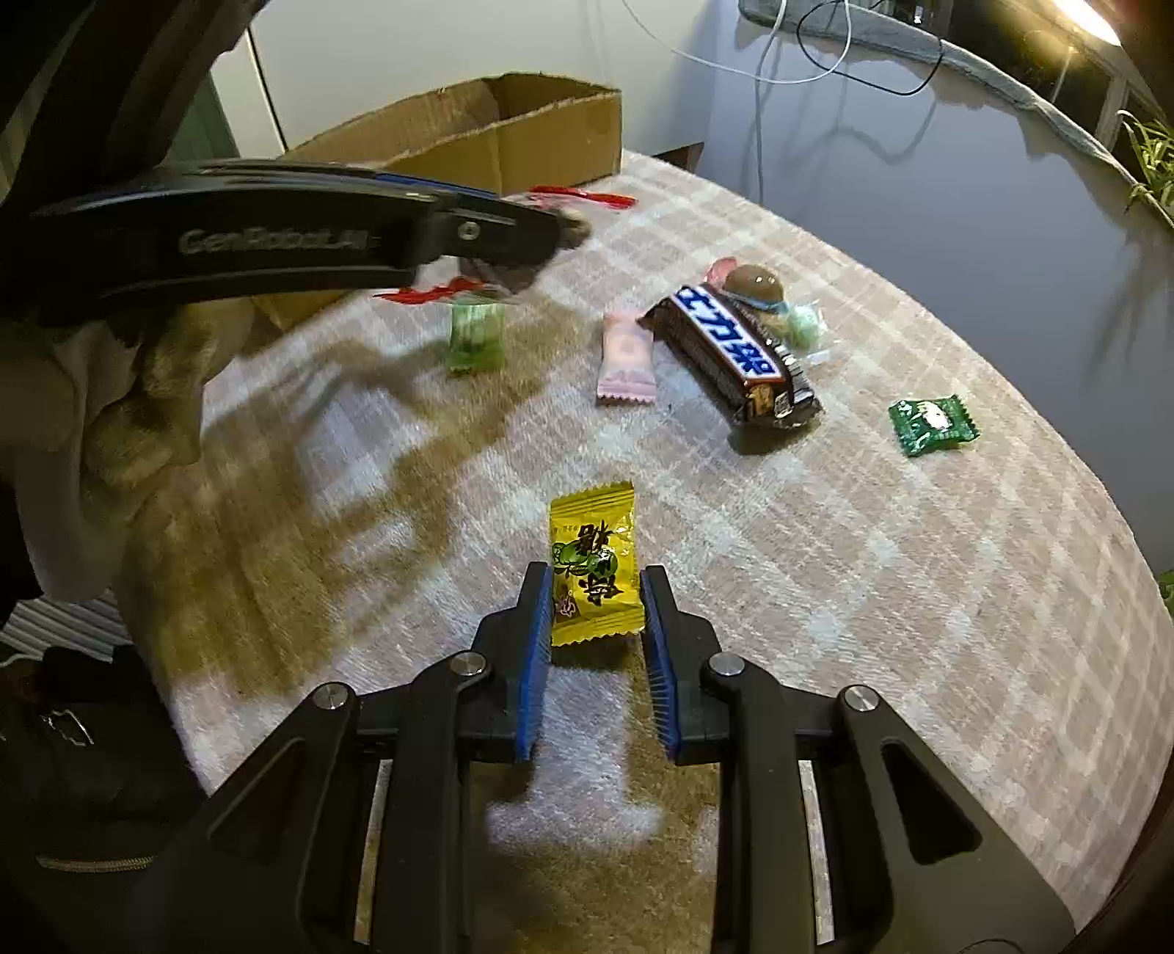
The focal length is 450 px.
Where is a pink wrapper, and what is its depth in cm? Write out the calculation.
Pixel: (625, 376)
Opposite edges: (603, 354), (652, 358)
Size in pixels = √((652 - 603)² + (358 - 354)²) = 49 px
Physical size ≈ 1.9 cm
Distance from the camera = focal length · physical size / size in pixels = 450 · 1.9 / 49 = 17.4 cm
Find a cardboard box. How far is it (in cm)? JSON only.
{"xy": [507, 133], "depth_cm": 19.4}
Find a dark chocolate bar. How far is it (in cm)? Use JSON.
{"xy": [764, 389], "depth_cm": 15.0}
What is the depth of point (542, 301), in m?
0.20
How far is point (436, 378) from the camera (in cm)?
17.5
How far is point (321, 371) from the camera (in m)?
0.18
